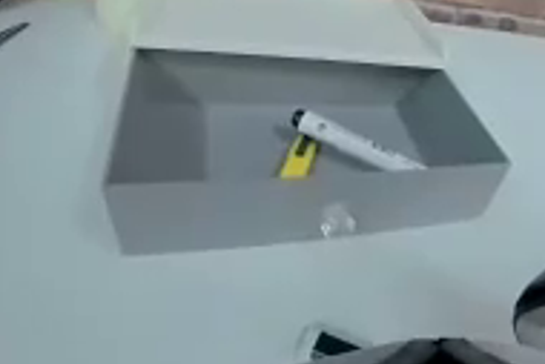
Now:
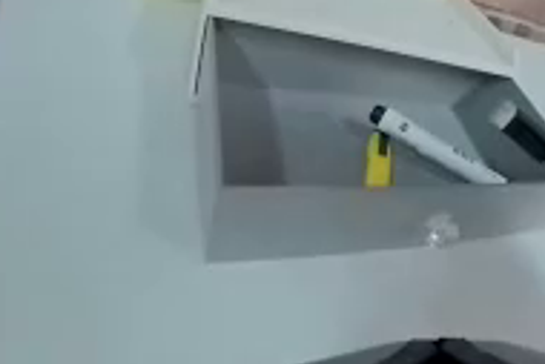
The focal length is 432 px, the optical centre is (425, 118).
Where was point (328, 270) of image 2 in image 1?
[232, 260]
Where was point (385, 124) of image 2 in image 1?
[304, 126]
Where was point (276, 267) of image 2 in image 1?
[184, 258]
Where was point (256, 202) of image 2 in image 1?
[139, 196]
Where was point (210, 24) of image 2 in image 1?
[135, 54]
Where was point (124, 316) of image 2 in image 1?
[52, 296]
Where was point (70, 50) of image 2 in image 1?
[44, 90]
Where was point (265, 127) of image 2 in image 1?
[191, 138]
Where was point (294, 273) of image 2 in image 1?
[199, 263]
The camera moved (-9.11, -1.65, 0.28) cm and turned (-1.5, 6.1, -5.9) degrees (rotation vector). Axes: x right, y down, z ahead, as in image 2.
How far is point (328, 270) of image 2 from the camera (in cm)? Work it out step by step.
In image 1: (232, 260)
Lens distortion: too large to triangulate
Depth ~ 21.5 cm
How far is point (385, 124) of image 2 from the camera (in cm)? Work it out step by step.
In image 1: (304, 126)
Lens distortion: small
Without the rotation = (304, 126) rotated by (1.5, -6.1, 5.9) degrees = (253, 99)
Disparity in x = 253 - 385 = -132 px
Pixels from centre = 253 - 425 = -172 px
Depth = (focal length * move right - pixels from centre * move ahead) / disparity = (432 * (-9.11) - (-172) * 0.28) / (-132) = (-3935.52 - (-48.16)) / (-132) = -3887.36 / (-132) = 29.4 cm
